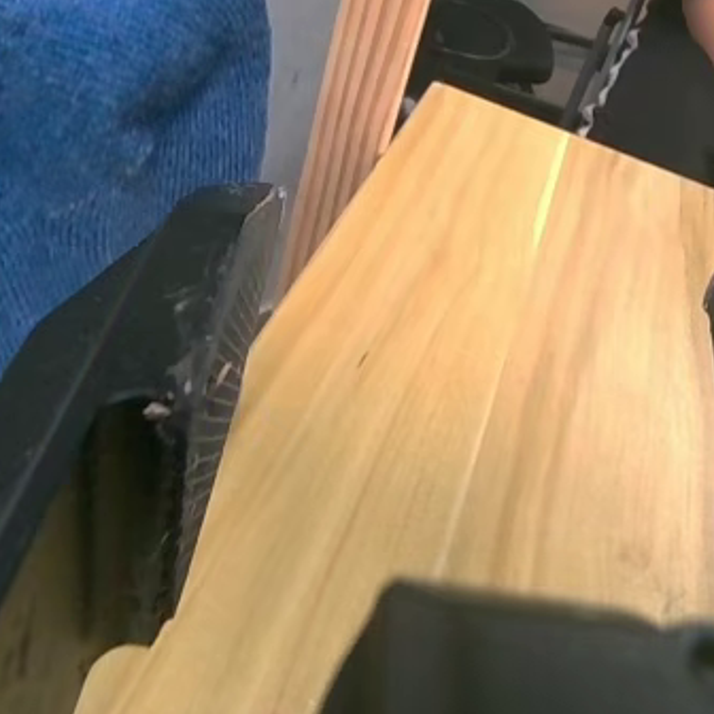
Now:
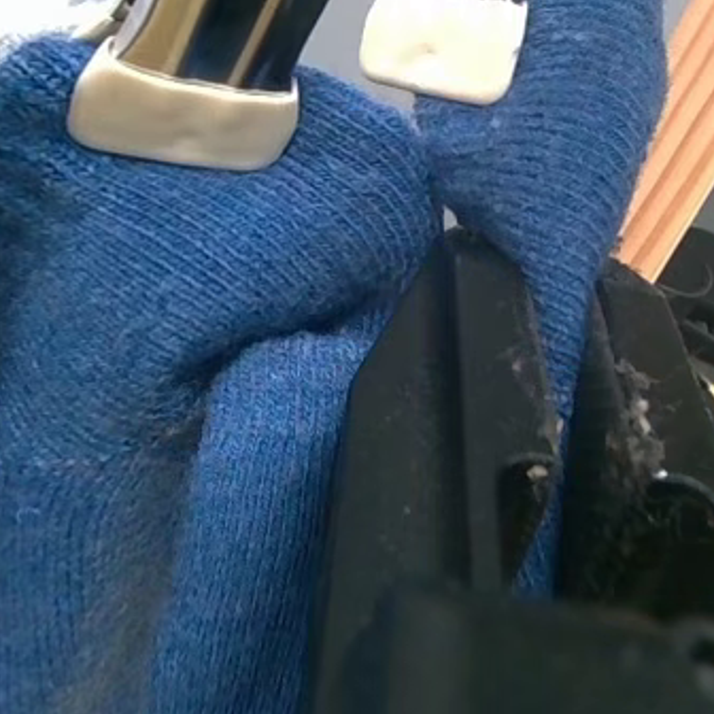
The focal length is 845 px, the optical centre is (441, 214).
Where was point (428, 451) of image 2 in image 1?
on the gripper
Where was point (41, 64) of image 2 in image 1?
out of view
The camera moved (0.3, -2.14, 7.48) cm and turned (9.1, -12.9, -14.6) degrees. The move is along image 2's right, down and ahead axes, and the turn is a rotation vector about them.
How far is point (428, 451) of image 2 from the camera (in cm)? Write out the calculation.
In image 1: it moves with the camera, so can't triangulate
Depth by eye ≈ 6.4 cm
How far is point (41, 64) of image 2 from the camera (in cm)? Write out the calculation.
In image 1: out of view, so can't triangulate
Depth by eye ≈ 7.7 cm
